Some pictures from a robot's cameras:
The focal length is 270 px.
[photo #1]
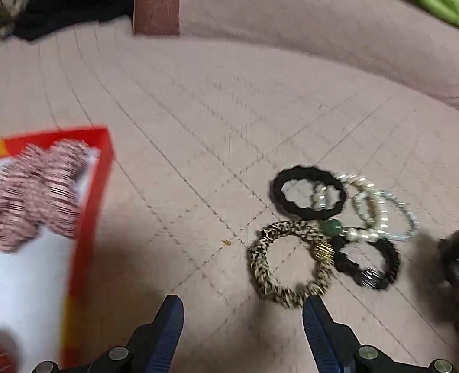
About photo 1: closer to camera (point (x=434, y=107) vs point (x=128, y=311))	point (x=128, y=311)
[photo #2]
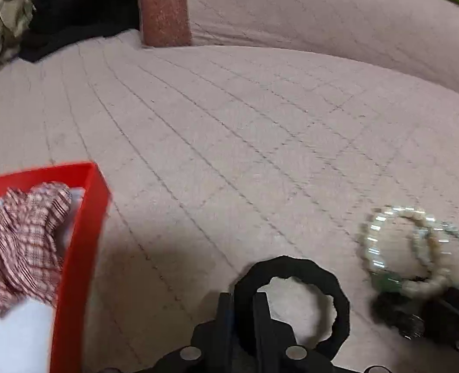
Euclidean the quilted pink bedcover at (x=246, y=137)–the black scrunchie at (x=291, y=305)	5.0 in
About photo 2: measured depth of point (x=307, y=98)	9.4 in
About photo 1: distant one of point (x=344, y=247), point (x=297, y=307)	point (x=344, y=247)
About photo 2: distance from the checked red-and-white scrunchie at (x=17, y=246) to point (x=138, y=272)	2.8 in
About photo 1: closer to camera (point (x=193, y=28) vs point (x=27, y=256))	point (x=27, y=256)
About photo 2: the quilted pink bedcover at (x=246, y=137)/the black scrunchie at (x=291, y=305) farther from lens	the quilted pink bedcover
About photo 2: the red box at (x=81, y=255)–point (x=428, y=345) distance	7.7 in
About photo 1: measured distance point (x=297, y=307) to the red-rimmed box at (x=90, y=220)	5.5 in
